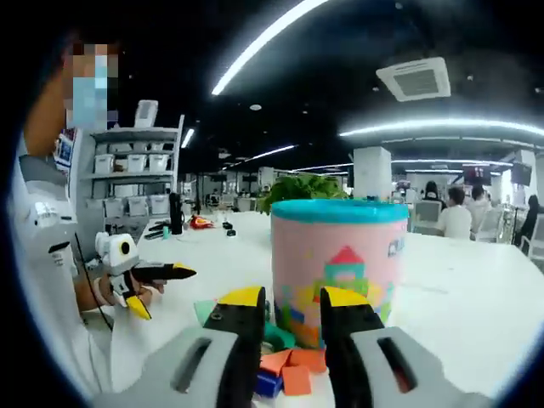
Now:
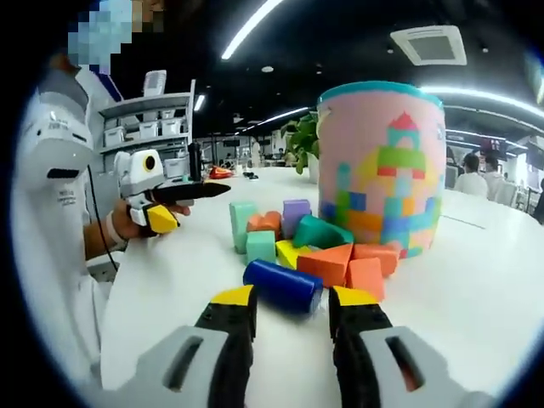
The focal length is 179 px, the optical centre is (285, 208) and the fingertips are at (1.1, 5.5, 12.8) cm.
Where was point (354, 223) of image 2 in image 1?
[296, 330]
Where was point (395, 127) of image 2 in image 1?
[335, 263]
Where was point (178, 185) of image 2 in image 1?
[152, 267]
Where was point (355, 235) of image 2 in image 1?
[297, 339]
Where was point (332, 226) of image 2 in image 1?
[278, 331]
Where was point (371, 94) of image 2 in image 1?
[314, 225]
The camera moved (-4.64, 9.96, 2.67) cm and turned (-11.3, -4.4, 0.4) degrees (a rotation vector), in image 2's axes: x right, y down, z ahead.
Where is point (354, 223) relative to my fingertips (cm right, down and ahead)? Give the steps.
Same point in image 1: (296, 330)
Lens distortion: too large to triangulate
Depth by eye ≈ 19.0 cm
Right of the camera ≈ 7.6 cm
Down from the camera ≈ 1.8 cm
From the fingertips = (right, down, depth) − fingertips = (7.6, 1.8, 19.0) − (1.1, 5.5, 12.8) = (6.5, -3.7, 6.2) cm
Between the fingers? no
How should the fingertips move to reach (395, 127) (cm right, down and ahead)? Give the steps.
Same point in image 1: (335, 263)
Lens distortion: too large to triangulate
Depth by eye ≈ 14.0 cm
Right of the camera ≈ 10.9 cm
Down from the camera ≈ -8.0 cm
From the fingertips = (right, down, depth) − fingertips = (10.9, -8.0, 14.0) − (1.1, 5.5, 12.8) = (9.8, -13.5, 1.2) cm
Between the fingers? no
